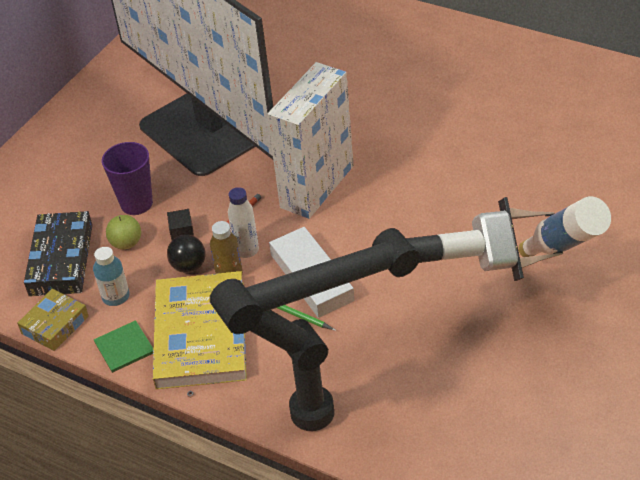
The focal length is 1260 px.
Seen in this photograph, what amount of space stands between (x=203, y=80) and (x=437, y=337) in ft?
2.160

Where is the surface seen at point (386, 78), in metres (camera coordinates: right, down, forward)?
(0.133, -0.323, 2.524)

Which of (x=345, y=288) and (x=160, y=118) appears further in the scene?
(x=160, y=118)

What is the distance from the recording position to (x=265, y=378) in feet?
6.622

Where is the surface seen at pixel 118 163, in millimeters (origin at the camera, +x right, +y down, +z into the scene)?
(-365, -139, 2289)

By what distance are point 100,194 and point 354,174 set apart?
1.554ft

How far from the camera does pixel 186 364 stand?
2015mm

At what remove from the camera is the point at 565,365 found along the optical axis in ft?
6.535

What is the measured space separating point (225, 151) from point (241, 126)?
0.120 meters

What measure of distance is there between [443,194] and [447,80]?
326mm

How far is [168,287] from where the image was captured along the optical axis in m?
2.134

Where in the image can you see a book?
(194,335)

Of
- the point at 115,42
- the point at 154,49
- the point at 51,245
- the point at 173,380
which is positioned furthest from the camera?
the point at 115,42

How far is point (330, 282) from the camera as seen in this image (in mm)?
1803

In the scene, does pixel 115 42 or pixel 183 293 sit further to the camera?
pixel 115 42

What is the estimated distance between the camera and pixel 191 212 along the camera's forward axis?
2297 millimetres

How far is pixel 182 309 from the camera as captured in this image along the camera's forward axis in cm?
209.7

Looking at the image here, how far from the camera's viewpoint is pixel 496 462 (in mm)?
1876
